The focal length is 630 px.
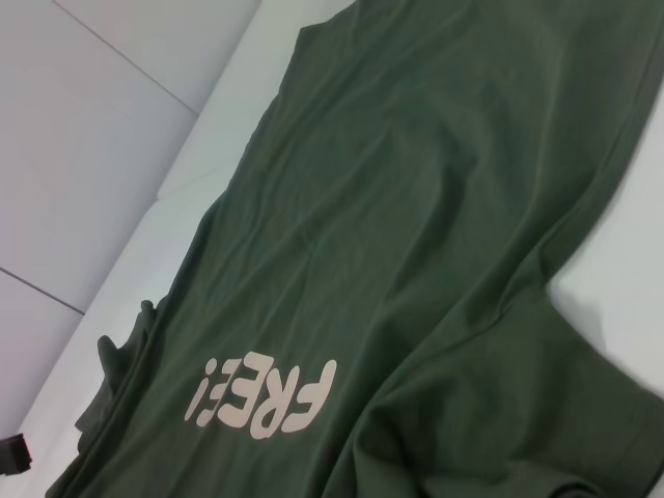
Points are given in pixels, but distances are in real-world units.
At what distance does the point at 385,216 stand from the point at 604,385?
0.212 meters

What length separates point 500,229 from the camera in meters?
0.333

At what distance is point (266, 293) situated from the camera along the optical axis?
1.649ft

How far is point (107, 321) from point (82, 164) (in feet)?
0.904

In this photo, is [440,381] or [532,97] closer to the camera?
[440,381]

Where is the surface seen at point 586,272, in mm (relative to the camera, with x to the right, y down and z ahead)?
(110, 9, 280)

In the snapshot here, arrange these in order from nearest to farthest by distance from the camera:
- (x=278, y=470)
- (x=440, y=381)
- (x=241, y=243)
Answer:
(x=440, y=381) < (x=278, y=470) < (x=241, y=243)

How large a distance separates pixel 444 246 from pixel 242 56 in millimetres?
826

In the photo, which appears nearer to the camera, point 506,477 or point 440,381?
point 506,477

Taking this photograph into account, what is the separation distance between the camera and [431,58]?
0.508 metres

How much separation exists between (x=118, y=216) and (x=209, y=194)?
278mm

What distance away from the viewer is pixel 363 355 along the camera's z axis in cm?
32.8

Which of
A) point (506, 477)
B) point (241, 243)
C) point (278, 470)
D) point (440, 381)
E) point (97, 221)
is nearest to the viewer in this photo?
point (506, 477)

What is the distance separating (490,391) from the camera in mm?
273

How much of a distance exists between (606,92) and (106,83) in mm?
856

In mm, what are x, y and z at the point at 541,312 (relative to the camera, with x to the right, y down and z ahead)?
(90, 27, 280)

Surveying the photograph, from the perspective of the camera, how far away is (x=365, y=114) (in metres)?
0.542

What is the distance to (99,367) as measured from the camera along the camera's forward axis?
0.748 metres

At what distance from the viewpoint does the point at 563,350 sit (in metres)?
0.262

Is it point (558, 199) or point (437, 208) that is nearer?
point (558, 199)

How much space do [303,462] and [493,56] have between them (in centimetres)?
29.6

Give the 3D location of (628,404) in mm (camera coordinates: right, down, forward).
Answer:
(106, 55, 232)

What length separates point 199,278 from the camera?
624 mm
